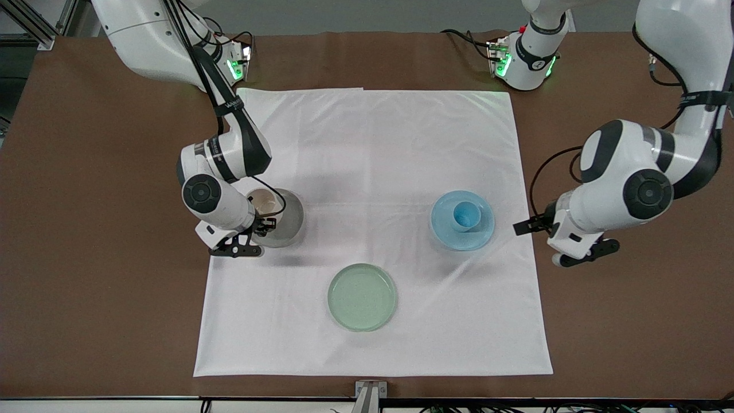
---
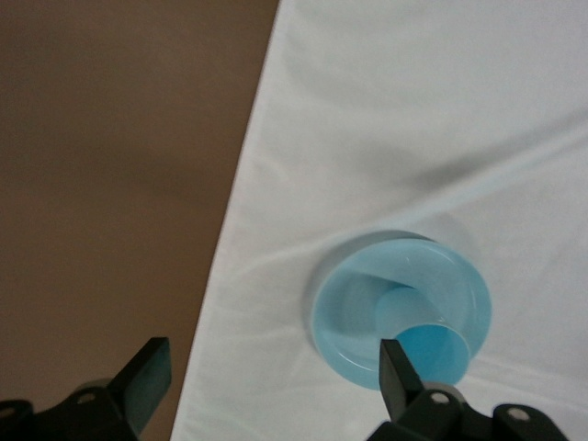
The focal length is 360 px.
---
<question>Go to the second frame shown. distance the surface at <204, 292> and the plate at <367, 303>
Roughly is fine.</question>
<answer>~18 cm</answer>
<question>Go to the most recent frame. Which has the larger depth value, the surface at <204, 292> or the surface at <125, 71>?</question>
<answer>the surface at <204, 292></answer>
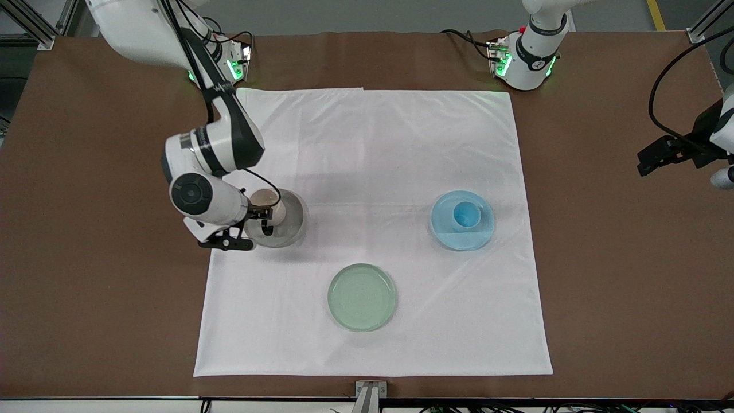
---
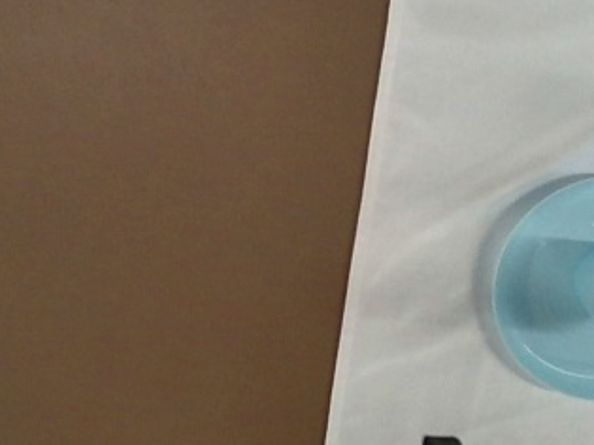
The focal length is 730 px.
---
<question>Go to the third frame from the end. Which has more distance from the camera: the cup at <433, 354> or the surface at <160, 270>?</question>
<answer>the surface at <160, 270></answer>
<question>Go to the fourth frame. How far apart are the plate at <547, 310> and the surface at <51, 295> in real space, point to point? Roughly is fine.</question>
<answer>~42 cm</answer>
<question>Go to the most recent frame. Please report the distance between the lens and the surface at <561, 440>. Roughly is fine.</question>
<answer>~63 cm</answer>
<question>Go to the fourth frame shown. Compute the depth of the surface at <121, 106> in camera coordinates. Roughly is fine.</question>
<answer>~60 cm</answer>
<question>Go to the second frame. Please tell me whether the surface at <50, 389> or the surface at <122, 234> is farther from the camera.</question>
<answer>the surface at <50, 389></answer>
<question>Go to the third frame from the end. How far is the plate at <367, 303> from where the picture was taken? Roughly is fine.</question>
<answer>~38 cm</answer>
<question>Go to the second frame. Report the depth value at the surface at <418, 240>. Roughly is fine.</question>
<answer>~35 cm</answer>
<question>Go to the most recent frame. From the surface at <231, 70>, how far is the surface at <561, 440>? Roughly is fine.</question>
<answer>~42 cm</answer>
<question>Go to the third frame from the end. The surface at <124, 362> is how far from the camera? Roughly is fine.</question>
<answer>~42 cm</answer>
